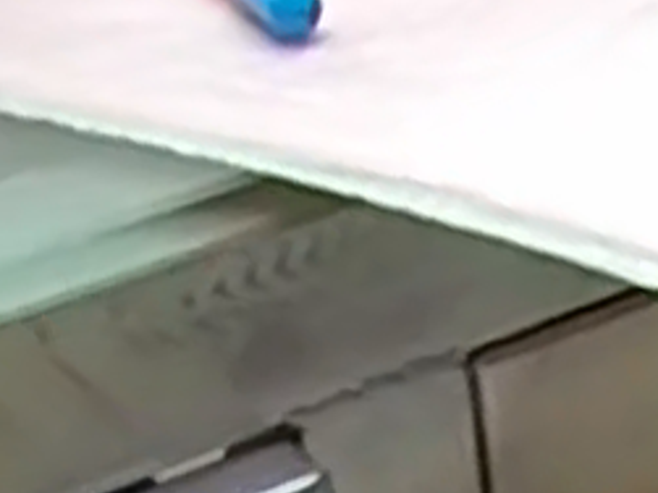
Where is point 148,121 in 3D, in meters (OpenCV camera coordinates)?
(-0.026, -0.018, 0.270)

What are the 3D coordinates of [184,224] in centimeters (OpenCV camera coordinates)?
(-1.9, -0.3, 24.7)

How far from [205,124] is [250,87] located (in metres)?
0.017

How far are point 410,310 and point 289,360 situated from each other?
0.019 m

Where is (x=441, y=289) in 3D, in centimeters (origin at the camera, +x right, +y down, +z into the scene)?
(1.6, 0.6, 27.0)

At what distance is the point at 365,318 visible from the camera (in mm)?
268

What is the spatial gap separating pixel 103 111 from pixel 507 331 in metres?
0.069

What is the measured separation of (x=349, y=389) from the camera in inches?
10.70

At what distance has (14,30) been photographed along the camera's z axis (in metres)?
0.322

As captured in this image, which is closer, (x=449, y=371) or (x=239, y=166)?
(x=239, y=166)

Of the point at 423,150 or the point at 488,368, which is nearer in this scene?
the point at 423,150

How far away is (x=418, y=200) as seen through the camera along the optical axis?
0.231m

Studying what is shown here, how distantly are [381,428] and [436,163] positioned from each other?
0.051m

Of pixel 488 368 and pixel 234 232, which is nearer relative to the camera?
pixel 234 232

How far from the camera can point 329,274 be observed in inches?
10.32

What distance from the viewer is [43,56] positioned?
0.999ft

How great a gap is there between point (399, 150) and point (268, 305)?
0.106ft

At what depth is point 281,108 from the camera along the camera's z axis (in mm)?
270

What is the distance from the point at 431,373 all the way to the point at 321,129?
43 millimetres

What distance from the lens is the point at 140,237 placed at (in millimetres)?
244

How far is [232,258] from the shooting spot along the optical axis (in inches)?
10.08
